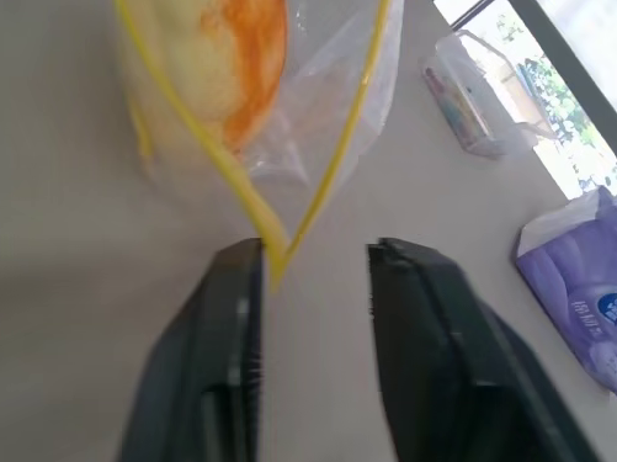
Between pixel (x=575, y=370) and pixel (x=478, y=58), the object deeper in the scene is pixel (x=478, y=58).
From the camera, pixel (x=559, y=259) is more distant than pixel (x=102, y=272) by 19.6 cm.
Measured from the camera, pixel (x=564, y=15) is 74.8 cm away.
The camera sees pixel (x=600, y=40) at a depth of 72.6 cm.
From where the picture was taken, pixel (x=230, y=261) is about 8.6 cm away.
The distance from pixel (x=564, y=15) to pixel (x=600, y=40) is 6.5 cm.
